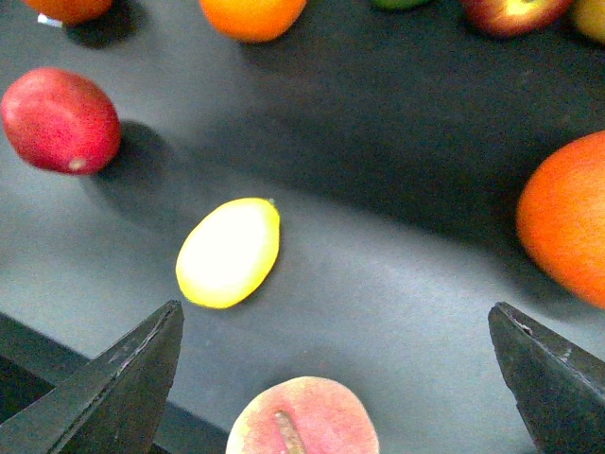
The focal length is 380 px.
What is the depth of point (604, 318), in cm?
22.9
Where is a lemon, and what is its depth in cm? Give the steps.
Position in the image: (228, 254)
Opposite edges: (186, 297), (275, 208)
Size in the image = √((275 − 186)² + (297 − 208)²) = 126 px
Real size ≈ 8.1 cm
Distance from the camera = focal length × real size ÷ size in the image = 380 × 8.1 ÷ 126 = 24.4 cm
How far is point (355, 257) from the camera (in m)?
0.267
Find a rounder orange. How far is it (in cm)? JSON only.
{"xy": [72, 16], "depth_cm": 34.2}
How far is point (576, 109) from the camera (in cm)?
26.9
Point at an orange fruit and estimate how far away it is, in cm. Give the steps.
Position in the image: (249, 21)
Opposite edges: (209, 21), (294, 21)
Size in the image = 294 − 209 = 85 px
Real size ≈ 6.7 cm
Distance from the camera = focal length × real size ÷ size in the image = 380 × 6.7 ÷ 85 = 30.0 cm
